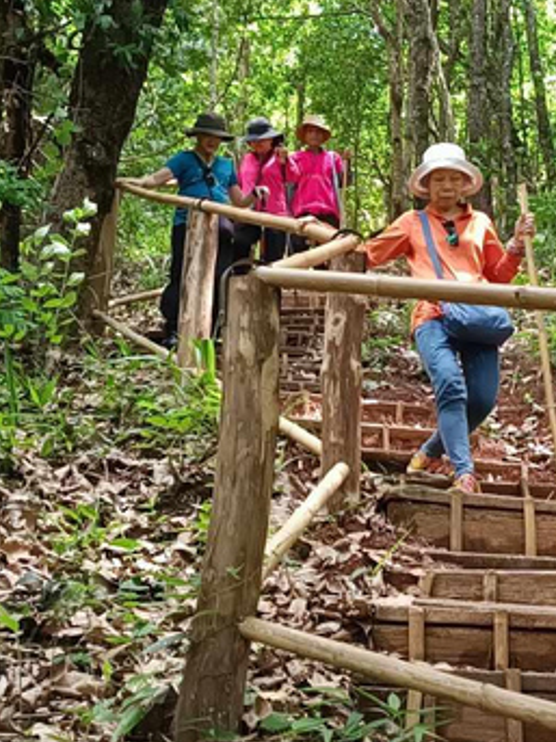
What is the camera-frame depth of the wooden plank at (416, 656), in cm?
336.5
